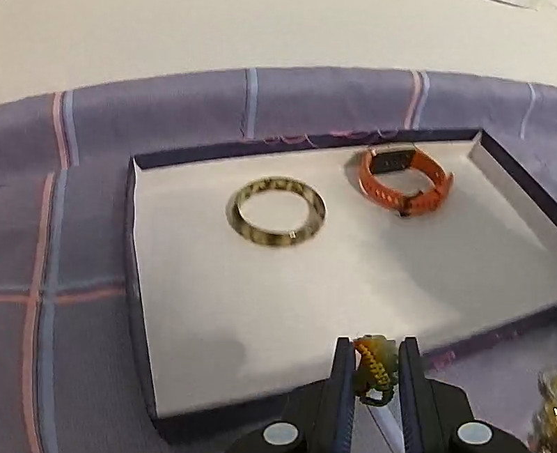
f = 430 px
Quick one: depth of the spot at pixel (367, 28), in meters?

About 0.366 meters.

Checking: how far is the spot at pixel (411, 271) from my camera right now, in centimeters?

Roughly 25.8 centimeters from the viewpoint.

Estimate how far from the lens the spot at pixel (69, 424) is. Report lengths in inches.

It's 6.8 inches away.

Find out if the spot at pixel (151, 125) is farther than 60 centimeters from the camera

No

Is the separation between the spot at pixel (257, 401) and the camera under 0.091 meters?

No

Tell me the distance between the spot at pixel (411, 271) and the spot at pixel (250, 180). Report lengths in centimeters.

That's roughly 13.0 centimeters.

